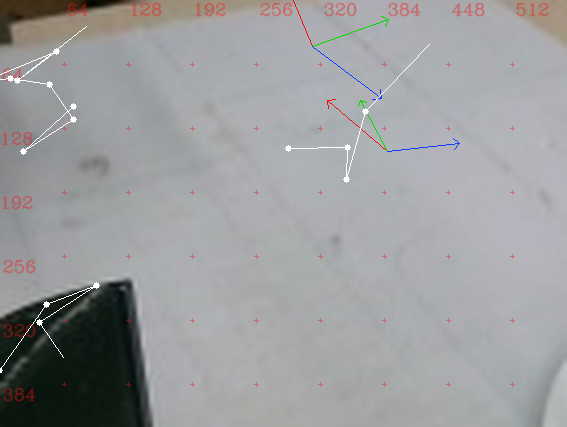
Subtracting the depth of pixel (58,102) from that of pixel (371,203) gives -11.9cm.
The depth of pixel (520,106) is 55.1cm.
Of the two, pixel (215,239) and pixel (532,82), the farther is pixel (532,82).
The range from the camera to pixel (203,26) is 67.7cm.
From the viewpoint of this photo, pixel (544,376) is 35.6cm away.
